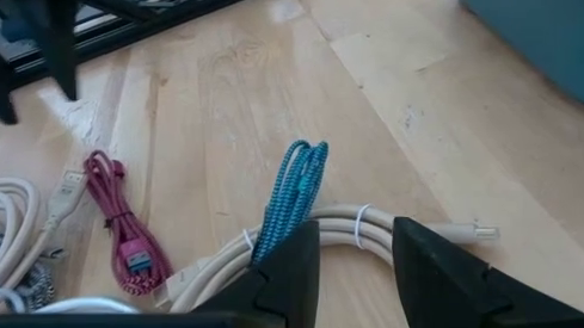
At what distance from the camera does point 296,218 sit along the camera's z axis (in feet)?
0.70

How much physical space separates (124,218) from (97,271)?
39 millimetres

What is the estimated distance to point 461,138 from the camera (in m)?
0.25

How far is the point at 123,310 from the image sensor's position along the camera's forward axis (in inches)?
8.85

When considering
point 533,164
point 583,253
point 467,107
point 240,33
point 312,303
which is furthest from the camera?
point 240,33

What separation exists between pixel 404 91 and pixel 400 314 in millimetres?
180

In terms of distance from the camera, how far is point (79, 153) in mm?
392

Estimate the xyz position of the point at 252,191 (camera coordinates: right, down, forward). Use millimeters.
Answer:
(-27, 20, 277)

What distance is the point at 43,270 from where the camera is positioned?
10.47 inches

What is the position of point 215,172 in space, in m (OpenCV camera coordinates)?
(-0.059, 0.007, 0.305)

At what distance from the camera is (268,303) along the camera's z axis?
6.0 cm

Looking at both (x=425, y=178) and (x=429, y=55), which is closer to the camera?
(x=425, y=178)

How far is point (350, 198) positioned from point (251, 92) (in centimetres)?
17.5

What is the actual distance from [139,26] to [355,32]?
329 millimetres

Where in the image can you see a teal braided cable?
(290,189)

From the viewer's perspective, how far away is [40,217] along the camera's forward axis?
0.31 meters

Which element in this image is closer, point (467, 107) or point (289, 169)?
point (289, 169)

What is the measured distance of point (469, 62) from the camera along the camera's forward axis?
301 millimetres
